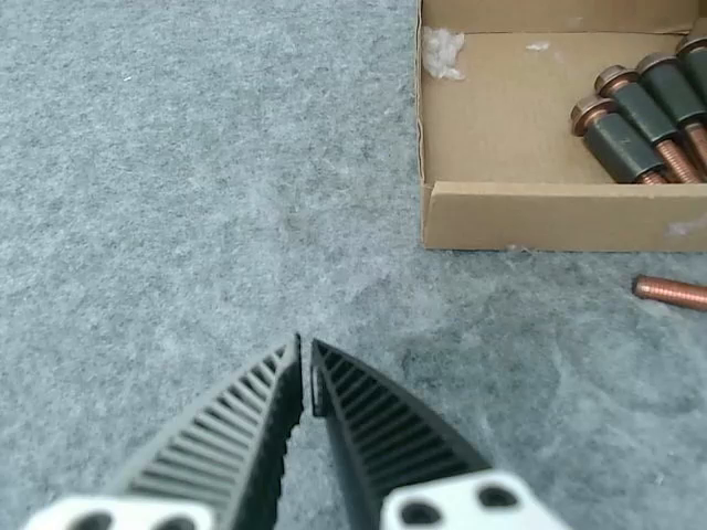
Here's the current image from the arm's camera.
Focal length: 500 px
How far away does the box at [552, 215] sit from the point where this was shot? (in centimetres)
Roughly 18.9 centimetres.
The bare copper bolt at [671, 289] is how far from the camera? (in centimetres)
Roughly 19.2 centimetres.
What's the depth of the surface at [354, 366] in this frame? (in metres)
Roughly 0.116 metres.
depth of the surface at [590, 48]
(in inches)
Roughly 10.6 inches.
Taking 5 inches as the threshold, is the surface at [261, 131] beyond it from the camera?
Yes.
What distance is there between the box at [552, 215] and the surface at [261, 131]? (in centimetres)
Roughly 14.2 centimetres.
